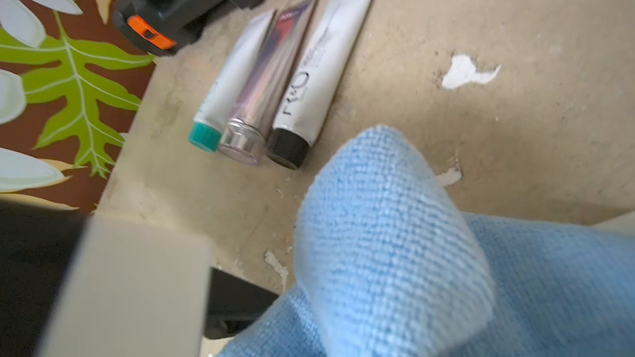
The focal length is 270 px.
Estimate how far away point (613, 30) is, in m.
0.12
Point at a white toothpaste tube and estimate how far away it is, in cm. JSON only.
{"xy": [218, 102], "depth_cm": 26.7}
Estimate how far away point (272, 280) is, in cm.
20.6
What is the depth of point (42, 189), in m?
0.46
